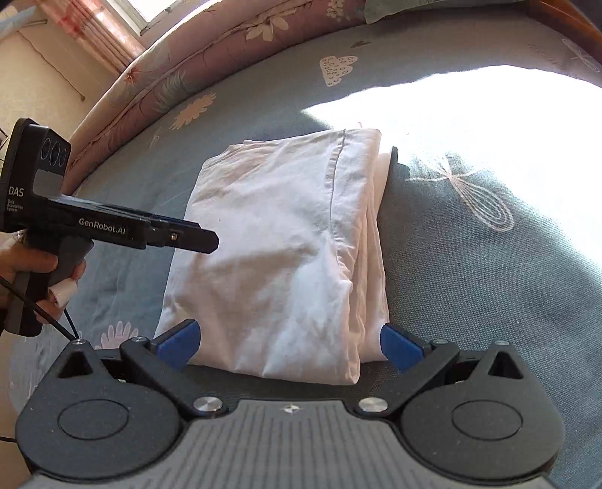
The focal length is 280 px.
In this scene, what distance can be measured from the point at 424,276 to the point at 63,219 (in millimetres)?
263

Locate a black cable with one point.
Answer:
(49, 320)

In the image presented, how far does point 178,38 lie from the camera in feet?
1.80

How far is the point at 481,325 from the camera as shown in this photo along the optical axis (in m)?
0.15

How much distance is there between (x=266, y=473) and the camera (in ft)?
0.12

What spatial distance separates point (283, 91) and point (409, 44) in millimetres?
245

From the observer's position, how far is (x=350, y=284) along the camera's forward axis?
0.18 meters

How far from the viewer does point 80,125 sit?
0.82m

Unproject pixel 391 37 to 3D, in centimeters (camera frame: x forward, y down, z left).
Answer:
(38.0, -41.8, -19.0)

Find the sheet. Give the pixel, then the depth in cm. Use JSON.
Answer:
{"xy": [489, 132], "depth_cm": 21.0}

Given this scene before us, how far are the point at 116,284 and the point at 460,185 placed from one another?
479 mm

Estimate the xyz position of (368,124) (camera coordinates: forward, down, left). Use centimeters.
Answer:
(29.0, -15.6, -8.9)

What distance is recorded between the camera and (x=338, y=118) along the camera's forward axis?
0.32m

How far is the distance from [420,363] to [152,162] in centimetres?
66.4

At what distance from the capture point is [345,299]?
0.17 metres

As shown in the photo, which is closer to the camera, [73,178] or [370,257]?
[370,257]

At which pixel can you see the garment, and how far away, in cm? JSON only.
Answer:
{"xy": [286, 245], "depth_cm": 22.8}

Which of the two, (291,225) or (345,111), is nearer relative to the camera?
(291,225)

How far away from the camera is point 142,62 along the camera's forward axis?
60.3cm

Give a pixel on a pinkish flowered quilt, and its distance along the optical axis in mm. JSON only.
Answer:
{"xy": [181, 64], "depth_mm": 625}
